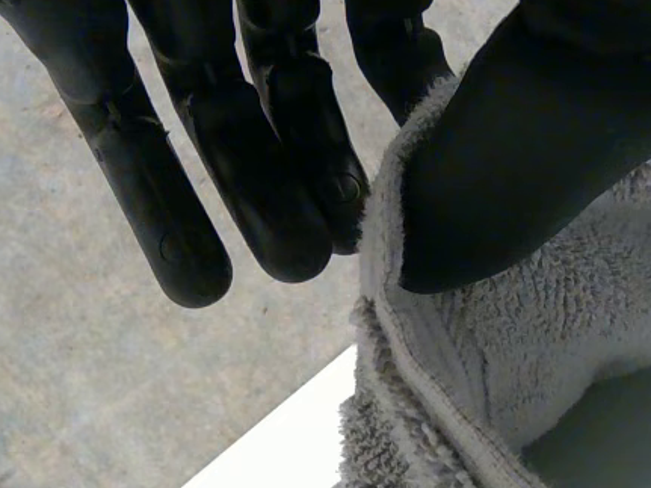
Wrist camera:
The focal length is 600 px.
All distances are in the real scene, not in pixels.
The direct distance between pixel (268,324) and pixel (41,475) works out to 29.9 cm.
The direct distance between pixel (55,425) and pixel (280,328) works out to 27.0 cm.
The direct distance between pixel (40,160) and pixel (388,121) works out to 39.6 cm.
